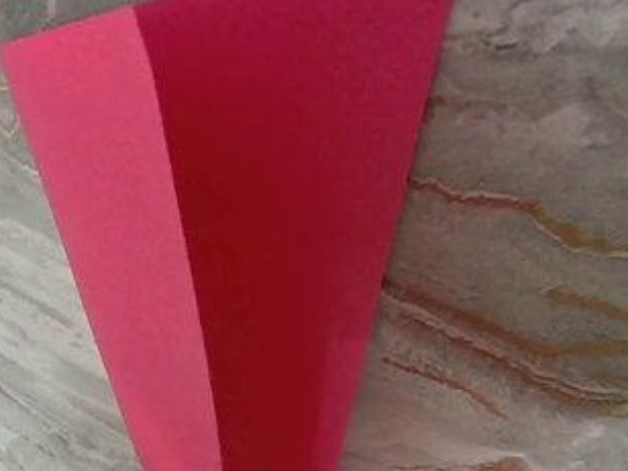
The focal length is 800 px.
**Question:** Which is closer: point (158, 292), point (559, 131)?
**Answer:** Point (559, 131) is the nearer one.

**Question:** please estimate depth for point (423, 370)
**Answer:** Maybe 11.4 cm.

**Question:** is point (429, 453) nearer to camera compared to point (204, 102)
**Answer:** Nope

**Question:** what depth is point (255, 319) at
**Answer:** It's 11.3 cm away.

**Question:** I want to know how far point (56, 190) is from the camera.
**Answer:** 14.4 cm, roughly.

